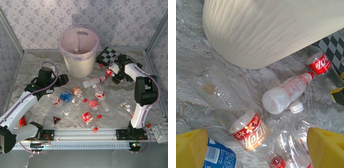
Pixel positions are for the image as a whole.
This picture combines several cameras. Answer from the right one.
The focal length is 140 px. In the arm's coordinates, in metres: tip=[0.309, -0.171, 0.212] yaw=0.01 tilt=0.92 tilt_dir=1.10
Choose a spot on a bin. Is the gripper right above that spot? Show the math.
Bin: at (281, 32)
Going straight down, the gripper lands at: (201, 133)
Offset right in the image ≈ 0.056 m
Offset up in the image ≈ 0.129 m
Image right, in the arm's axes = (cos(yaw), sin(yaw)) = (cos(0.01), sin(0.01)) = (1.000, 0.010)
Image up, in the arm's axes = (-sin(yaw), cos(yaw)) = (-0.010, 1.000)
Move = offset right × image right + offset up × image up = 0.056 × (1.000, 0.010) + 0.129 × (-0.010, 1.000) = (0.055, 0.130) m
Target = tip + move = (0.309, -0.171) + (0.055, 0.130) = (0.364, -0.041) m
Distance to move = √(0.055² + 0.130²) = 0.141 m
Lined up (within 0.02 m)? 0.141 ≥ 0.02, so no
